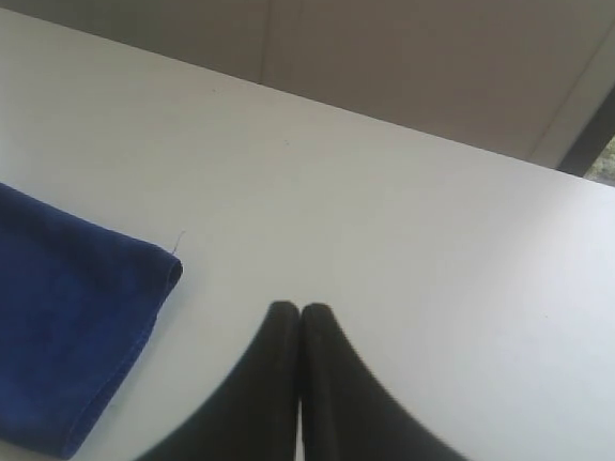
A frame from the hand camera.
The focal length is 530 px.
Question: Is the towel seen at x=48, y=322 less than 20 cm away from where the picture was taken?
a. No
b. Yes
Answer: a. No

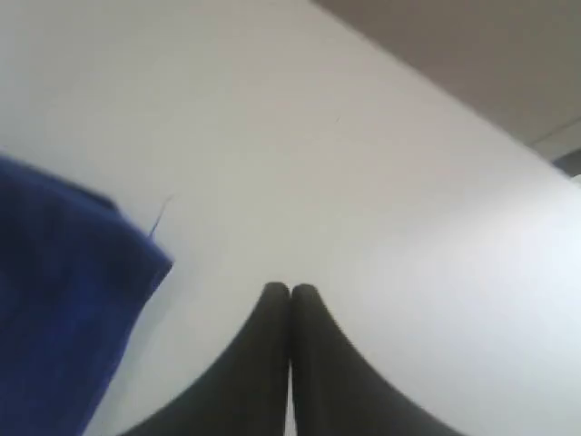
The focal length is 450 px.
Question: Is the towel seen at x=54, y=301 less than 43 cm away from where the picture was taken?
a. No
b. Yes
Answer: b. Yes

